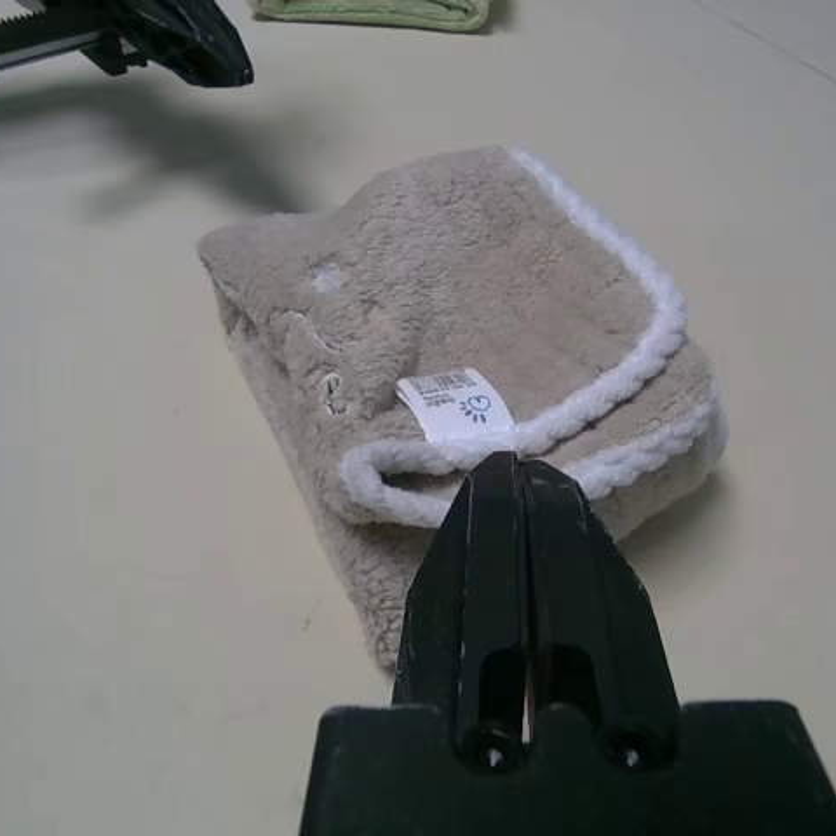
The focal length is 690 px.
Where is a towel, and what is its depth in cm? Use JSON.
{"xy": [464, 260], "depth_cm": 22.9}
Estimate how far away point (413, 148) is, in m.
0.358
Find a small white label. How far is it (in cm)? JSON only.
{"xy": [457, 404], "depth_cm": 18.8}
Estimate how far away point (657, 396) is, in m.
0.185
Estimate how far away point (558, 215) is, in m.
0.230
